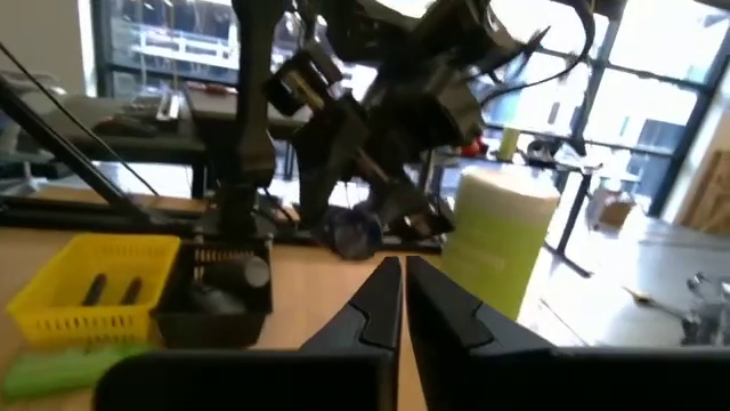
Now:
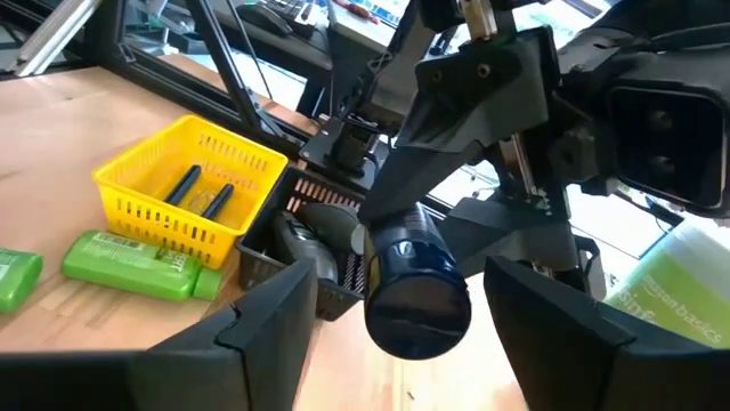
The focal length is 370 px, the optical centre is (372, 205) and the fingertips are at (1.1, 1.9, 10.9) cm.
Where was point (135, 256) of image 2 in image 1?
[66, 358]
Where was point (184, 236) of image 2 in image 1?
[105, 328]
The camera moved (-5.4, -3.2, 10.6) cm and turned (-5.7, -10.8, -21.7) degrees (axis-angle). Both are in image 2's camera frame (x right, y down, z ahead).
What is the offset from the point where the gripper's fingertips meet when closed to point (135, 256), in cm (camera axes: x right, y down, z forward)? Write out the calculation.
In image 1: (66, 358)
Lens distortion: small
Corrected for the turn = (66, 358) rotated by (5.7, 10.8, 21.7) degrees = (150, 208)
Disparity in y = 208 - 256 = -48 px
Pixels from centre = 208 - 205 = 3 px
Depth = (focal length * move down - pixels from centre * move ahead) / disparity = (370 * (-3.2) - 3 * 10.6) / (-48) = (-1184 - 31.8) / (-48) = -1215.8 / (-48) = 25.3 cm
Right of the camera: about -16.5 cm
Down from the camera: about 3.5 cm
Offset = (right, down, depth) - fingertips = (-16.5, 3.5, 25.3) - (1.1, 1.9, 10.9) = (-17.6, 1.6, 14.4) cm
Is that point where the fingertips would close? no
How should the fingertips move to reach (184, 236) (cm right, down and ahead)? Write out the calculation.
In image 1: (105, 328)
Lens distortion: small
Corrected for the turn = (105, 328) rotated by (5.7, 10.8, 21.7) degrees = (185, 197)
Disparity in y = 197 - 236 = -39 px
Pixels from centre = 197 - 205 = -8 px
Depth = (focal length * move down - pixels from centre * move ahead) / disparity = (370 * (-3.2) - (-8) * 10.6) / (-39) = (-1184 - (-84.8)) / (-39) = -1099.2 / (-39) = 28.2 cm
Right of the camera: about -14.5 cm
Down from the camera: about 2.4 cm
Offset = (right, down, depth) - fingertips = (-14.5, 2.4, 28.2) - (1.1, 1.9, 10.9) = (-15.6, 0.5, 17.3) cm
Is that point where the fingertips would close? no
